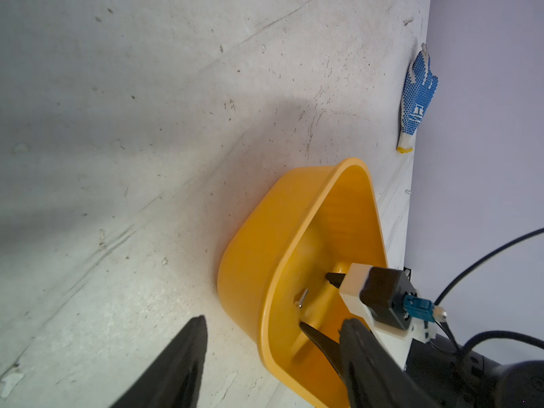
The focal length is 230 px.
Prompt: For my depth test, please say which of point column 145, row 310 and point column 422, row 89 is the farther object.
A) point column 422, row 89 B) point column 145, row 310
Response: A)

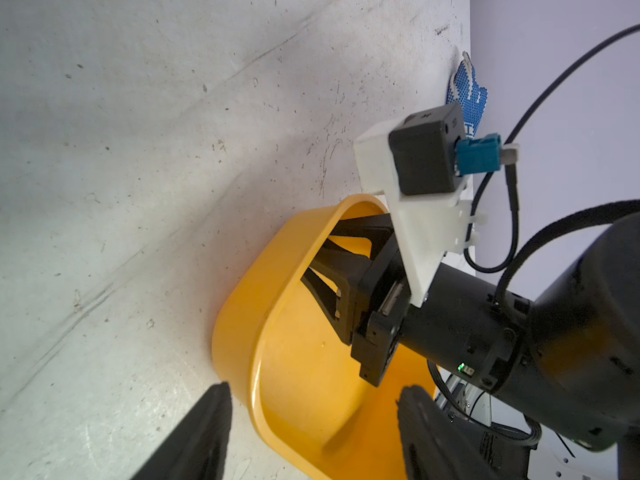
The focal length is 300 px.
Prompt: For my depth test, please say which of point column 66, row 435 and point column 613, row 387 is the farther object.
A) point column 66, row 435 B) point column 613, row 387
Response: A)

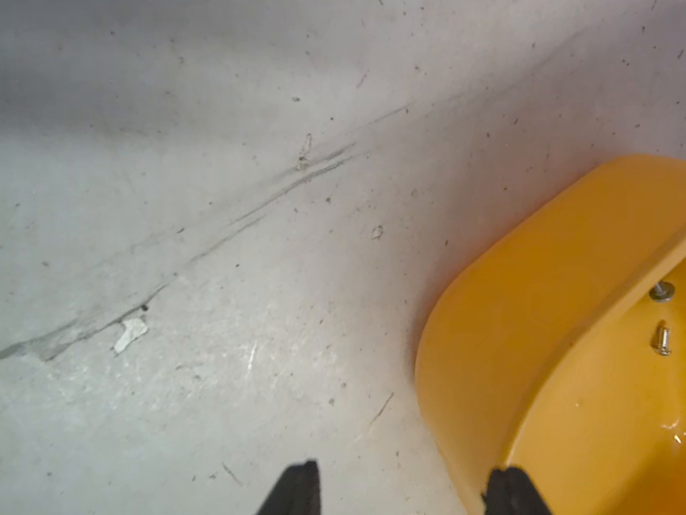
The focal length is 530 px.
Prompt: For my depth test, please say which of point column 222, row 79 and point column 377, row 170 is the farther object.
A) point column 377, row 170 B) point column 222, row 79
Response: A)

